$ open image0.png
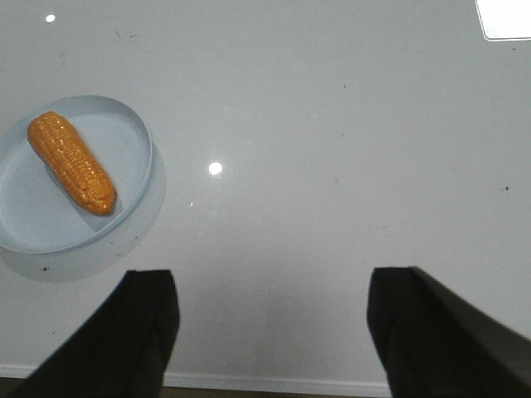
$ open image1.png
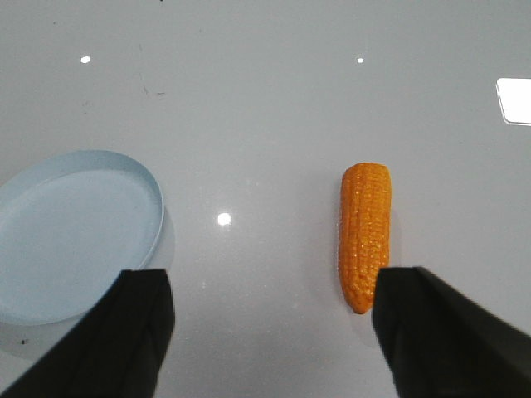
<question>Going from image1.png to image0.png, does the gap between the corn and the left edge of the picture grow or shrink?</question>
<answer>shrink</answer>
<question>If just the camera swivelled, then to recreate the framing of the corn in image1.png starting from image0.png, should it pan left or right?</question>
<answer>left</answer>
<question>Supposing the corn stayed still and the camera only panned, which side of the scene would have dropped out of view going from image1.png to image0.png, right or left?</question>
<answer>left</answer>
